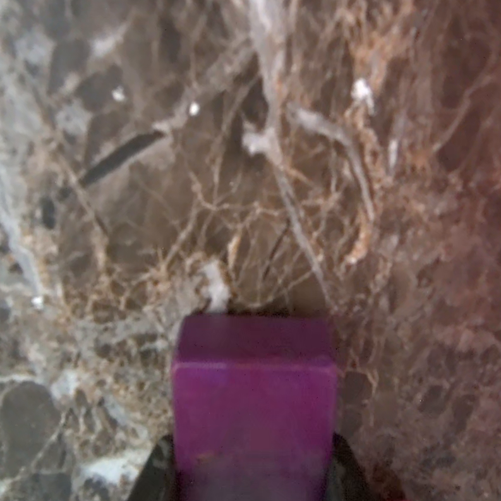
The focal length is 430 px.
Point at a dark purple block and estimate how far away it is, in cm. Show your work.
Position in the image: (256, 373)
Edge pixels: (175, 447), (330, 447)
Size in the image = 330 - 175 = 155 px
Actual size ~ 2.9 cm
Depth = focal length * actual size / size in the image = 430 * 2.9 / 155 = 8.0 cm
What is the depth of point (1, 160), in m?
0.07
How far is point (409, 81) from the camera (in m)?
0.08
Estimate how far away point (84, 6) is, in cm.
6.5
